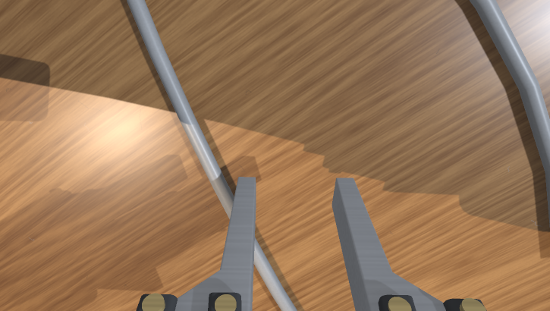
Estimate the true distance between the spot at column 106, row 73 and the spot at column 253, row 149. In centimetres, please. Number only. 7.1
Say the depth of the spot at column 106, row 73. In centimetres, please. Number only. 14.6
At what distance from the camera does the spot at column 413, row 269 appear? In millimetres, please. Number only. 167
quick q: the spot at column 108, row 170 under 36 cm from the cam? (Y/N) Y
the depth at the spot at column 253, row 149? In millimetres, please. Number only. 153
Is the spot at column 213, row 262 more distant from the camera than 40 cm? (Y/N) N
